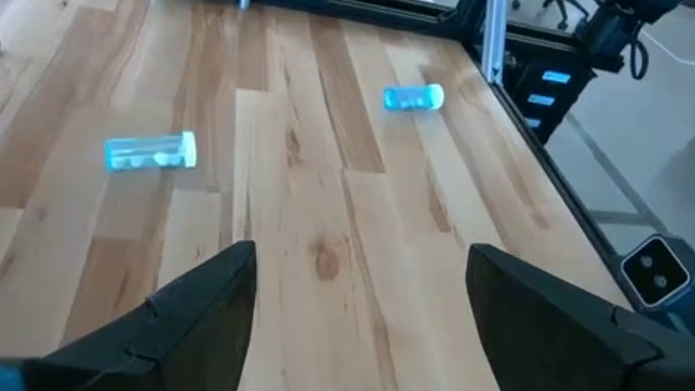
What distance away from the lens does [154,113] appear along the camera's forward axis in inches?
15.62

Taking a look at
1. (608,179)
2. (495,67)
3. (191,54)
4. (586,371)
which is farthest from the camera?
(608,179)

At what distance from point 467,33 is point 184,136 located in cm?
47.3

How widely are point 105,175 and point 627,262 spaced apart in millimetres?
411

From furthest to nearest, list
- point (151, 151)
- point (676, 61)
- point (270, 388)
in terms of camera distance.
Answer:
point (676, 61) > point (151, 151) > point (270, 388)

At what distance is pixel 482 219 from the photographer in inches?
16.47

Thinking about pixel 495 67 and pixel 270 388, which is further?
pixel 495 67

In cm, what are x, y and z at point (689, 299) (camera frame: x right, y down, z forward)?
(25.0, 7.6, 36.1)

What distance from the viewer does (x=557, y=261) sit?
0.409m

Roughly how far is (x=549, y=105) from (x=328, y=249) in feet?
1.899

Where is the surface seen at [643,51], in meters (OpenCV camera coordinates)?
(0.467, -0.228, 0.765)

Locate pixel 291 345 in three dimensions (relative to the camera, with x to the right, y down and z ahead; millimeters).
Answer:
(-34, 89, 285)

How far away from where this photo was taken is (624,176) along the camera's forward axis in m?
2.303

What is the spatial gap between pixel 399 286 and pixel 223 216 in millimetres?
134

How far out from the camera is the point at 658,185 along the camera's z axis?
2.339m

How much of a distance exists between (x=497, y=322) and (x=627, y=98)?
11.263 ft

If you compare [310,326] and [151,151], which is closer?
[310,326]

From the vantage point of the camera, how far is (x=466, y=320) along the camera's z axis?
33.6cm

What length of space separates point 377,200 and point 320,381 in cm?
16.4

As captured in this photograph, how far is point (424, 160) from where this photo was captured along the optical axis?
458mm

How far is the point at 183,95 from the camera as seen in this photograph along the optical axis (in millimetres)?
424

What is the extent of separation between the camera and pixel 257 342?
0.281 meters

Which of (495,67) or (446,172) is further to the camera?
(495,67)
